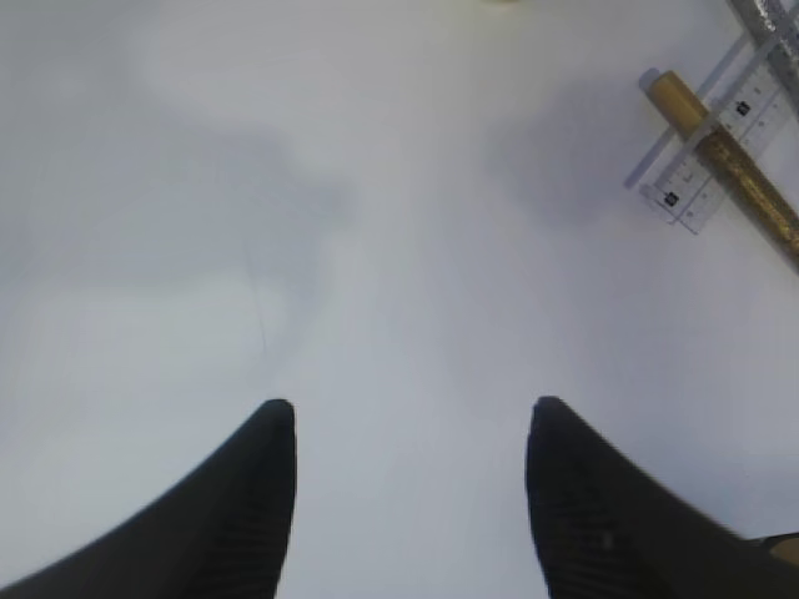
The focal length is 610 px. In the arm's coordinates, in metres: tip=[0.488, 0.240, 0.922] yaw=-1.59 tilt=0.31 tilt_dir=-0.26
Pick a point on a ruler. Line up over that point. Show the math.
Ruler: at (742, 92)
Spot straight below the gripper: (379, 327)
Error right in the picture ≈ 0.158 m
Error up in the picture ≈ 0.104 m
Picture right, in the arm's axes = (cos(yaw), sin(yaw)) = (cos(-1.59), sin(-1.59)) = (-0.019, -1.000)
Picture up, in the arm's axes = (-sin(yaw), cos(yaw)) = (1.000, -0.019)
Move = error right × picture right + error up × picture up = 0.158 × (-0.019, -1.000) + 0.104 × (1.000, -0.019) = (0.101, -0.160) m
Target = tip + move = (0.488, 0.240) + (0.101, -0.160) = (0.589, 0.080) m
Length of the move = √(0.101² + (-0.160)²) = 0.189 m
Lined up to begin with (within 0.02 m)? 0.189 ≥ 0.02, so no
